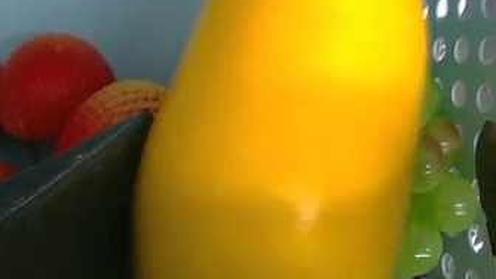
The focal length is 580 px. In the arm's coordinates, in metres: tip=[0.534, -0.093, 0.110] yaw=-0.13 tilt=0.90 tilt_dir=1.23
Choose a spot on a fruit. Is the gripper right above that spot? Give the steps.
Fruit: at (273, 186)
Going straight down, the gripper lands at: (313, 131)
Gap right in the picture ≈ -0.018 m
Gap up in the picture ≈ -0.003 m
Picture right, in the arm's axes = (cos(yaw), sin(yaw)) = (cos(-0.13), sin(-0.13)) = (0.992, -0.130)
Picture up, in the arm's axes = (-sin(yaw), cos(yaw)) = (0.130, 0.992)
Move = gap right × picture right + gap up × picture up = -0.018 × (0.992, -0.130) + (-0.003) × (0.130, 0.992) = (-0.018, -0.001) m
New position = tip + move = (0.534, -0.093) + (-0.018, -0.001) = (0.516, -0.094) m
Length of the move = √((-0.018)² + (-0.001)²) = 0.018 m
Lined up (within 0.02 m)? 0.018 < 0.02, so yes
